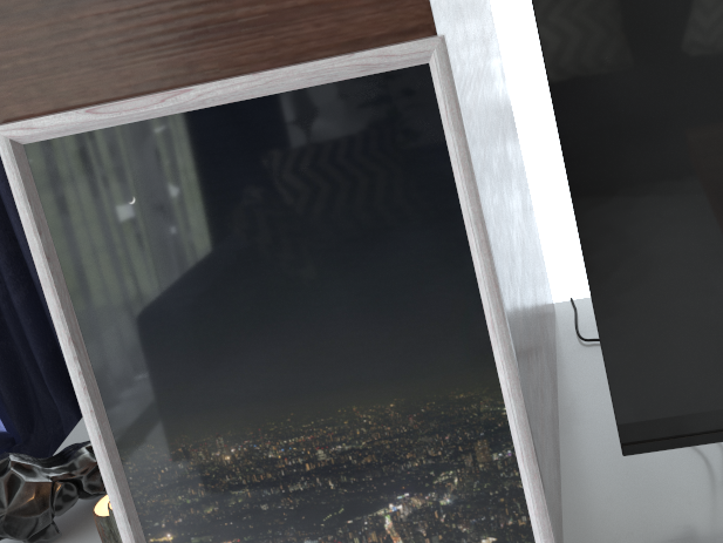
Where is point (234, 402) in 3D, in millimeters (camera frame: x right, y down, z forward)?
(-141, 146, 1219)

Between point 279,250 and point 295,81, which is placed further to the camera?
point 279,250

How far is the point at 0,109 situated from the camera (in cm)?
115

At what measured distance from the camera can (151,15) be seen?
1.08 metres

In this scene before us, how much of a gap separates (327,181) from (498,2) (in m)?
1.53

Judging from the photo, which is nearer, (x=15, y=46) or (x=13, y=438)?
(x=15, y=46)

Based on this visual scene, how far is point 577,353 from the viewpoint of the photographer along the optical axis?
182cm

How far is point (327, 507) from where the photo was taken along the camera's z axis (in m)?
1.25

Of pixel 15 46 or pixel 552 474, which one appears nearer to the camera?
pixel 15 46

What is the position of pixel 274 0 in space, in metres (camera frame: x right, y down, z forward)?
(-0.09, -0.28, 1.05)

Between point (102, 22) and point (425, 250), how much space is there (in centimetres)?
42

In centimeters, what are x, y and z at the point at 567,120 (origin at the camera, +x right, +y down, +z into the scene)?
(24, -18, 120)

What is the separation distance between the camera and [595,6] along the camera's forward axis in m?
1.14

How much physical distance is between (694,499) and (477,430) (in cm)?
39

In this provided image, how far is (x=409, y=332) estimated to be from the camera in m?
1.15

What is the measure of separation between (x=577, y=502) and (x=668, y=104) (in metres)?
0.58

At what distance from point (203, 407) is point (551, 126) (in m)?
1.59

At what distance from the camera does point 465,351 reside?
1148 millimetres

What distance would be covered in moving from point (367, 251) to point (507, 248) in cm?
29

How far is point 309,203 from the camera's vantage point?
112 centimetres

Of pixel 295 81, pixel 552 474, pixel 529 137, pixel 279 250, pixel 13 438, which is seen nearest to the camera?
pixel 295 81

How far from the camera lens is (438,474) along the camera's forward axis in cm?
121

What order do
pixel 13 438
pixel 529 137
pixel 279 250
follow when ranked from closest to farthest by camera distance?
pixel 279 250 → pixel 529 137 → pixel 13 438
